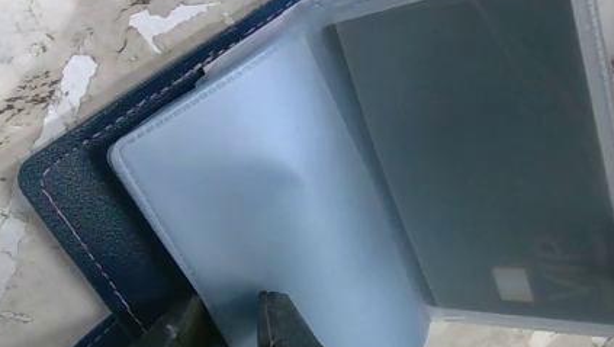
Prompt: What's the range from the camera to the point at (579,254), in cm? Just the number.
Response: 14.4

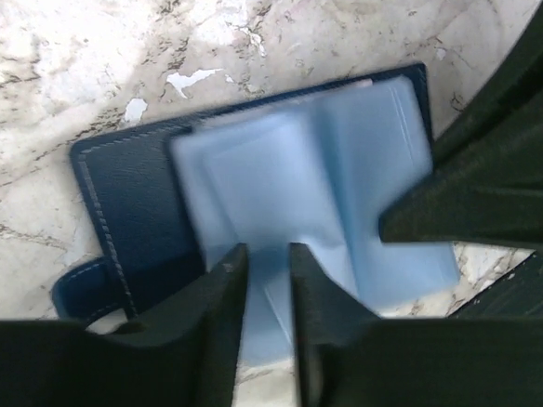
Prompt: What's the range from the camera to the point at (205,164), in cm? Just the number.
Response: 14.5

